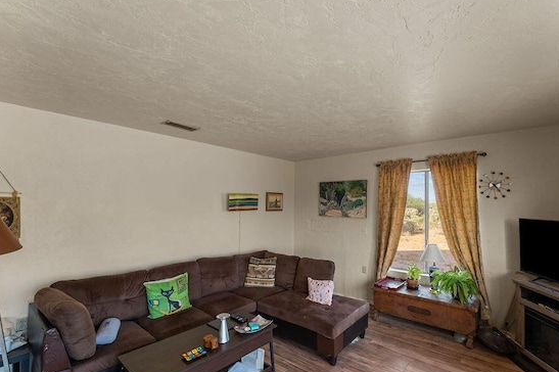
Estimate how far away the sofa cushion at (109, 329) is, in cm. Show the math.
Edges: (108, 317), (108, 344)
Actual size ≈ 22.7 cm
Size in pixels = 344 − 317 = 27 px
Focal length ≈ 260 px
Depth = focal length × actual size ÷ size in pixels = 260 × 22.7 ÷ 27 = 218.6 cm
